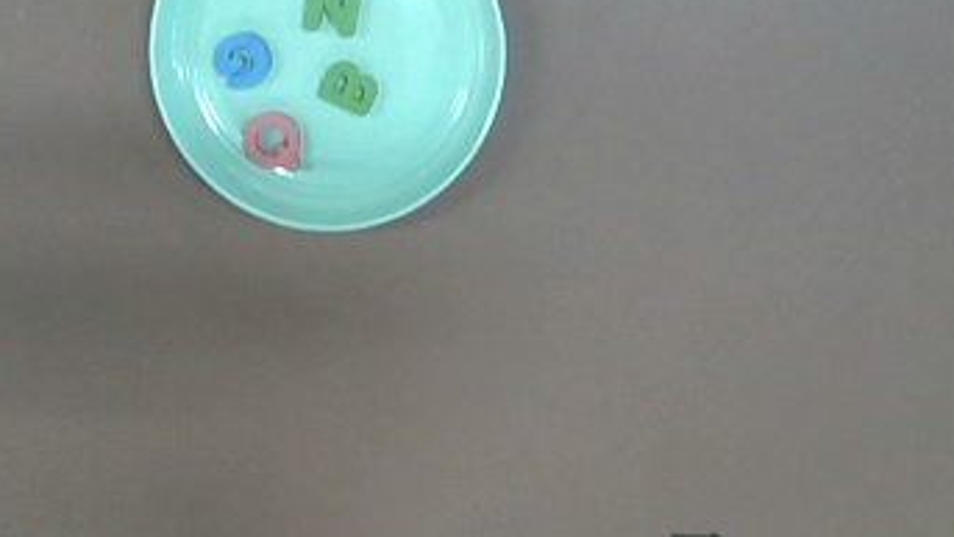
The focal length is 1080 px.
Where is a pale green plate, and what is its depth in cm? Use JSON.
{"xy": [326, 23], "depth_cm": 61.7}
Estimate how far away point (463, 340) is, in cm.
64.9
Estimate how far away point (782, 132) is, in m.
0.623
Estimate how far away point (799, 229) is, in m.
0.632
